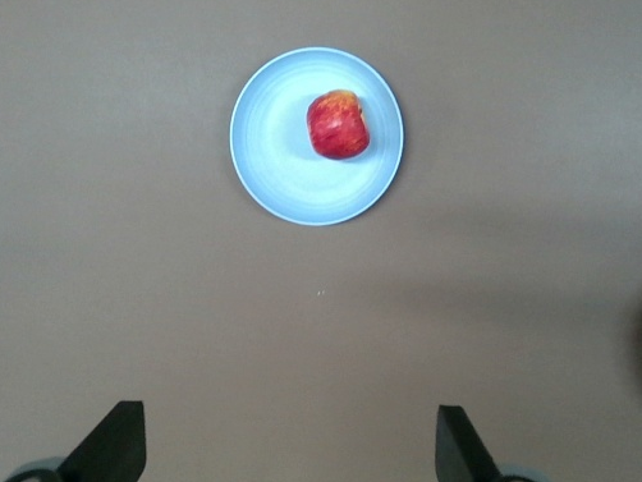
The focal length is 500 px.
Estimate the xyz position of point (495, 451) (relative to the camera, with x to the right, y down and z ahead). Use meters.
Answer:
(0.229, 0.278, 0.644)

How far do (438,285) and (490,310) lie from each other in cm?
7.2

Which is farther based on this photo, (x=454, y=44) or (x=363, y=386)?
(x=363, y=386)

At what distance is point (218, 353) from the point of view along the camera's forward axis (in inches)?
25.74

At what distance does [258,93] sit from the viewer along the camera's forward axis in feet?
1.881

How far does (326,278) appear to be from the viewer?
2.041 feet

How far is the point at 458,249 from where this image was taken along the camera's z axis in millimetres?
601

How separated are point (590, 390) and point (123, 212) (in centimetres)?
63.3

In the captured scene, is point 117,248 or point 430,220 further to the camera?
point 117,248

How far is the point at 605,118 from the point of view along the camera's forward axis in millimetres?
560

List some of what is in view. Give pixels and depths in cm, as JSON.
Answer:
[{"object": "apple", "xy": [339, 124], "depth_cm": 50.9}]

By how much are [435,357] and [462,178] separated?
8.94 inches

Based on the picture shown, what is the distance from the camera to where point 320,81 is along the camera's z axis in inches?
22.53

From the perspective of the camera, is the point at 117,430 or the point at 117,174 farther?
the point at 117,174

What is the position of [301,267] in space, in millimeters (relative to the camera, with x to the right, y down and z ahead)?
(-25, 34, 623)

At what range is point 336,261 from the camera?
61.7 cm

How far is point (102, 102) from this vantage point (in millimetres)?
608

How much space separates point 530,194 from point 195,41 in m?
0.434
